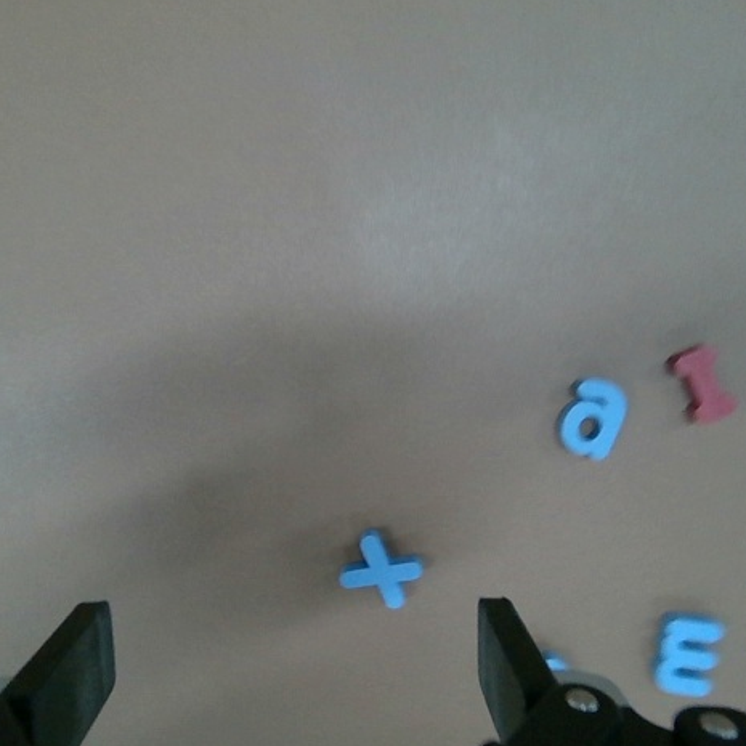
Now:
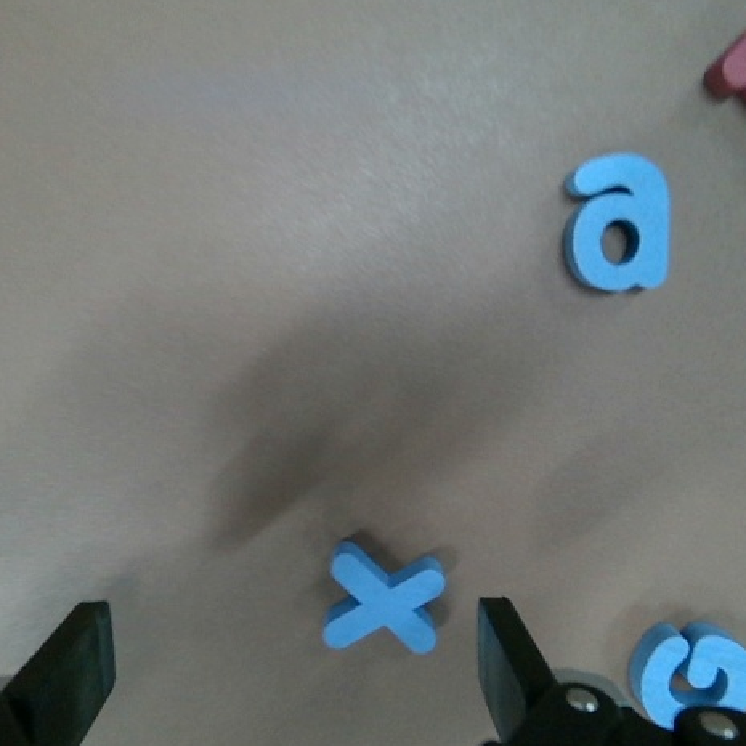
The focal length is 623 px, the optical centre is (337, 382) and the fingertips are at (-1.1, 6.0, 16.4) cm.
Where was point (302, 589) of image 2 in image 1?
[336, 547]
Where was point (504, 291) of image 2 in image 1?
[517, 428]
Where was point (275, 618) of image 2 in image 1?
[315, 557]
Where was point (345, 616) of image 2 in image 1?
[357, 571]
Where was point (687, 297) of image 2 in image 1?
[615, 470]
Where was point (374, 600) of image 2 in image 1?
[377, 568]
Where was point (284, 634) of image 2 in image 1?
[313, 569]
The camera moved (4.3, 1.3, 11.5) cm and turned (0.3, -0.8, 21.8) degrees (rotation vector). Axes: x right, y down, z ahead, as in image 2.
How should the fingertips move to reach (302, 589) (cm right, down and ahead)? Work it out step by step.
Match in image 1: (336, 547)
Lens distortion: small
Corrected for the turn = (336, 547) rotated by (-0.3, 0.8, -21.8) degrees = (407, 537)
Shift in x = 407 − 302 = 105 px
Pixels from centre = 407 − 337 = 70 px
Depth = (focal length × move right − pixels from centre × move ahead) ÷ shift = (623 × 4.3 − 70 × 11.5) ÷ 105 = (2678.9 − 805) ÷ 105 = 1873.9 ÷ 105 = 17.8 cm
Right of the camera = (x − centre x) × depth ÷ focal length = (302 − 337) × 17.8 ÷ 623 = -1.0 cm
Down from the camera = (y − centre y) × depth ÷ focal length = (589 − 382) × 17.8 ÷ 623 = 5.9 cm
From the fingertips = (right, down, depth) − fingertips = (-1.0, 5.9, 17.8) − (-1.1, 6.0, 16.4) = (0.1, -0.1, 1.4) cm
Between the fingers? no
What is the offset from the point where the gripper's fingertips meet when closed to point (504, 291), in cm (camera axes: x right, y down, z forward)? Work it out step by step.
Match in image 1: (517, 428)
Lens distortion: small
Corrected for the turn = (517, 428) rotated by (-0.3, 0.8, -21.8) degrees = (531, 359)
Shift in y = 359 − 291 = 68 px
Pixels from centre = 359 − 382 = -23 px
Depth = (focal length × move down − pixels from centre × move ahead) ÷ shift = (623 × 1.3 − (-23) × 11.5) ÷ 68 = (809.9 − (-264.5)) ÷ 68 = 1074.4 ÷ 68 = 15.8 cm
Right of the camera = (x − centre x) × depth ÷ focal length = (504 − 337) × 15.8 ÷ 623 = 4.2 cm
Down from the camera = (y − centre y) × depth ÷ focal length = (291 − 382) × 15.8 ÷ 623 = -2.3 cm
From the fingertips = (right, down, depth) − fingertips = (4.2, -2.3, 15.8) − (-1.1, 6.0, 16.4) = (5.3, -8.3, -0.6) cm
Between the fingers? no
